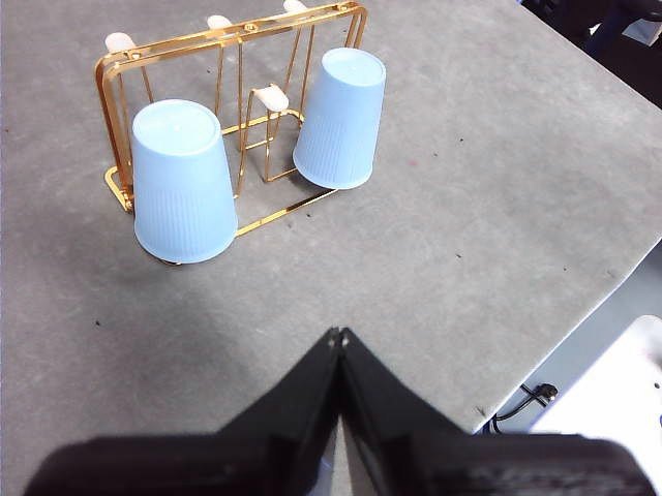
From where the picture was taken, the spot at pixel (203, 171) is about 32.6 centimeters away.
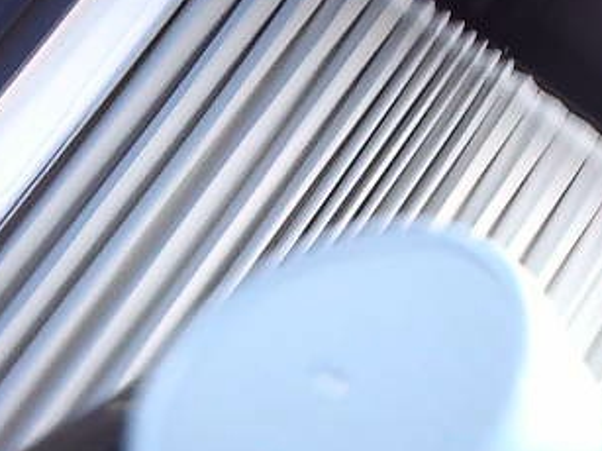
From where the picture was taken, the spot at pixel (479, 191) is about 291.1 centimeters away.
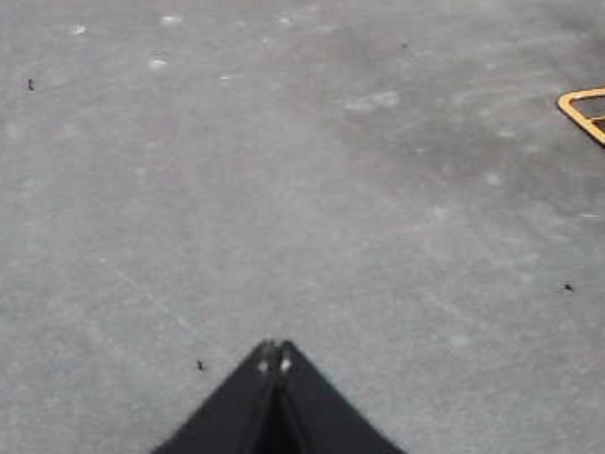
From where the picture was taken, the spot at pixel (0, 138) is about 39.9 centimeters away.
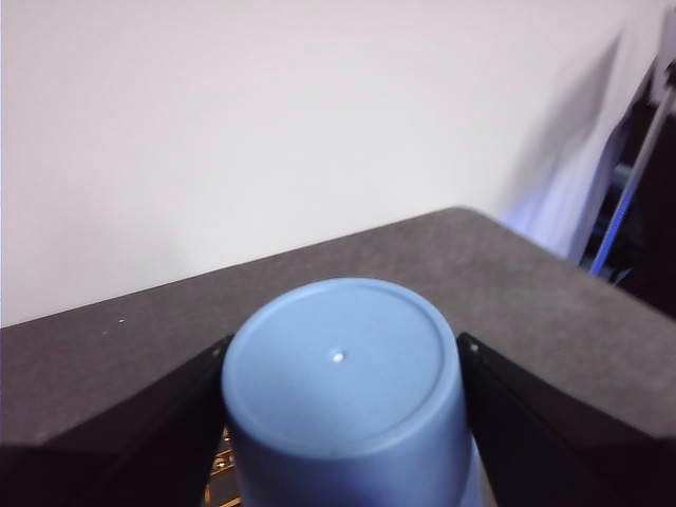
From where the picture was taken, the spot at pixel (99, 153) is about 60.7 centimeters away.
